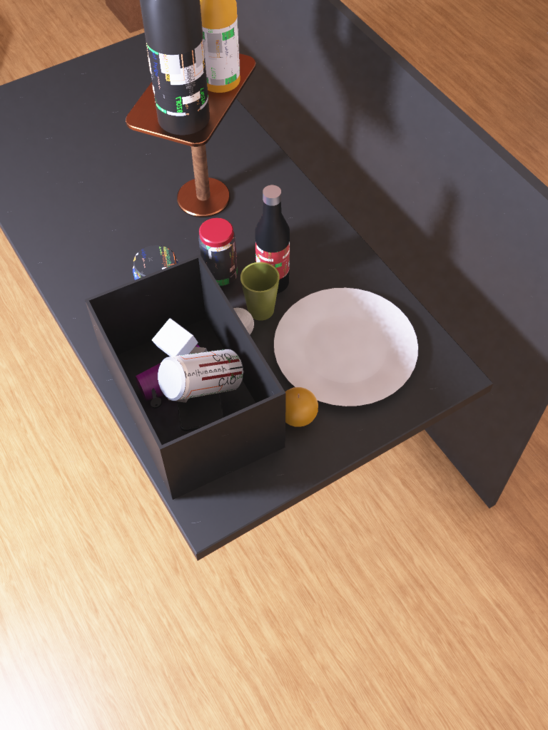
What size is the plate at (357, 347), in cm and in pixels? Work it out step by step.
Actual size ~ 24.9 cm
Edges: (274, 347), (417, 347)
Size in pixels = 417 - 274 = 143 px
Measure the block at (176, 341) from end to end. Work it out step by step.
Actual size ~ 5.7 cm
Edges: (161, 329), (189, 352)
Size in pixels = sqrt((189 - 161)**2 + (352 - 329)**2) = 36 px
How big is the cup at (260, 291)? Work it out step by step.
Actual size ~ 10.4 cm
Edges: (260, 262), (260, 320)
Size in pixels = 320 - 262 = 58 px
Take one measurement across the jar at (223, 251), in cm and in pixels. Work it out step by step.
Actual size ~ 6.2 cm
Edges: (201, 253), (236, 251)
Size in pixels = sqrt((236 - 201)**2 + (253 - 251)**2) = 35 px
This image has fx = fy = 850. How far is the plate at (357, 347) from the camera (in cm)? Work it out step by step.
Distance from the camera = focal length * actual size / size in pixels = 850 * 24.9 / 143 = 148.0 cm
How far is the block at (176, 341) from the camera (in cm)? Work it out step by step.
Distance from the camera = focal length * actual size / size in pixels = 850 * 5.7 / 36 = 134.6 cm
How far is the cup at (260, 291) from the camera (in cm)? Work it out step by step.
Distance from the camera = focal length * actual size / size in pixels = 850 * 10.4 / 58 = 152.4 cm
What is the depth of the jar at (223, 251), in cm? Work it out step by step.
Distance from the camera = focal length * actual size / size in pixels = 850 * 6.2 / 35 = 150.6 cm
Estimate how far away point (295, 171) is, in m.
1.726
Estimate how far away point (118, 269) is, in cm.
158.6
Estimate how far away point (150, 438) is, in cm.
124.2
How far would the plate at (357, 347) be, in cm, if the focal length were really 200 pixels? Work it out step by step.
Distance from the camera = focal length * actual size / size in pixels = 200 * 24.9 / 143 = 34.8 cm
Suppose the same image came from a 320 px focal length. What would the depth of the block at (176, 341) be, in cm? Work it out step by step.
Distance from the camera = focal length * actual size / size in pixels = 320 * 5.7 / 36 = 50.7 cm
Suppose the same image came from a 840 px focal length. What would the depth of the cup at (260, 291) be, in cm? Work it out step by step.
Distance from the camera = focal length * actual size / size in pixels = 840 * 10.4 / 58 = 150.6 cm
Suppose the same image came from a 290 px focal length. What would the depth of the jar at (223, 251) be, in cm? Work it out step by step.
Distance from the camera = focal length * actual size / size in pixels = 290 * 6.2 / 35 = 51.4 cm
